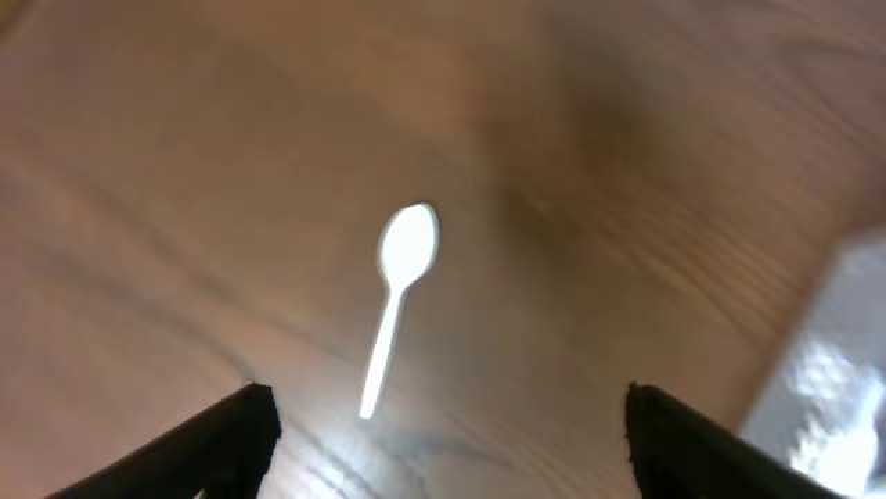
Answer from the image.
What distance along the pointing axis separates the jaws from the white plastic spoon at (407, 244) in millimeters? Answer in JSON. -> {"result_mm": 254}
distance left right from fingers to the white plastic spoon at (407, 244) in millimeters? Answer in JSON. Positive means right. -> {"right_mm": -31}
